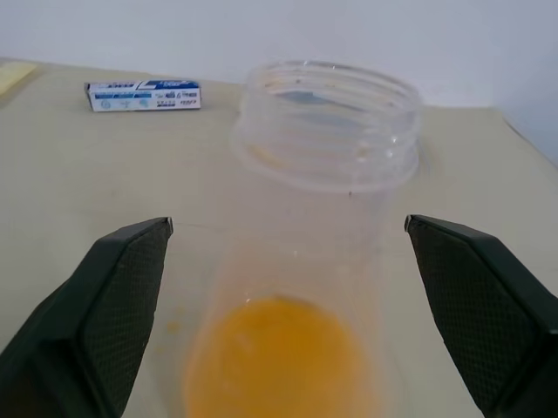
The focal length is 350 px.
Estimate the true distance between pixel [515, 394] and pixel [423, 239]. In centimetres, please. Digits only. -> 4.1
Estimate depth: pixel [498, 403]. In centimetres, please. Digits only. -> 6.4
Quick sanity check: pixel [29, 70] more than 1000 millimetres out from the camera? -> No
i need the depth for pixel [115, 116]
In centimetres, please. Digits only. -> 47.3
